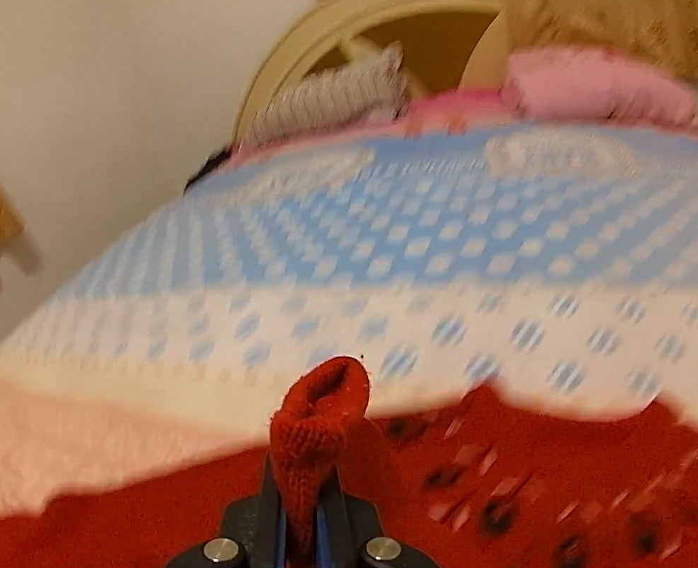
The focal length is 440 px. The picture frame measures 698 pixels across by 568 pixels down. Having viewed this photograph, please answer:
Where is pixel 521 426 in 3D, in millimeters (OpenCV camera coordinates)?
(124, 95, 280)

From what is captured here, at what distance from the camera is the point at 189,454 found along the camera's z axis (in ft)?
1.091

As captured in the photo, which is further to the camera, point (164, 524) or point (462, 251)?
point (462, 251)

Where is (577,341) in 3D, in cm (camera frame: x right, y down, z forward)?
(20.3, 4.3, 34.7)

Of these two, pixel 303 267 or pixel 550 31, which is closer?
pixel 303 267

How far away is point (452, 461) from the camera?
272mm

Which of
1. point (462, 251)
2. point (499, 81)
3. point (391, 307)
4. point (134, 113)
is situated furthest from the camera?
point (134, 113)

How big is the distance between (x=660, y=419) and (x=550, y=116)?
94.3 centimetres

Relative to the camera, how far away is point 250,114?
5.898ft

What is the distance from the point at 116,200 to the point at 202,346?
66.58 inches

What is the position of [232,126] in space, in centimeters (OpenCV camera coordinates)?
(-50.9, -73.9, 187.5)

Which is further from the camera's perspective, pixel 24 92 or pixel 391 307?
pixel 24 92

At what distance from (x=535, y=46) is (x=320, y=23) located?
0.793 meters

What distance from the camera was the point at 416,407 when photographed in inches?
12.88

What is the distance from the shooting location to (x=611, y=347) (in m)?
0.331

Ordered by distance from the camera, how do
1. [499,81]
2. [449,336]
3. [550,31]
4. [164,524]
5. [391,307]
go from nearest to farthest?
[164,524] < [449,336] < [391,307] < [550,31] < [499,81]

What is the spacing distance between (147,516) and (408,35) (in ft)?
5.324

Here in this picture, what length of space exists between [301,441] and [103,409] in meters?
0.426

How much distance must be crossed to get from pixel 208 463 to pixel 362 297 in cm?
24.4

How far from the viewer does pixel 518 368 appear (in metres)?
0.339

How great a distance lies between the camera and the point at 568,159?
739 mm

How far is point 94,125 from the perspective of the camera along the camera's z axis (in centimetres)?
168.4

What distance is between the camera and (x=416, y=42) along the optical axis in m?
1.416
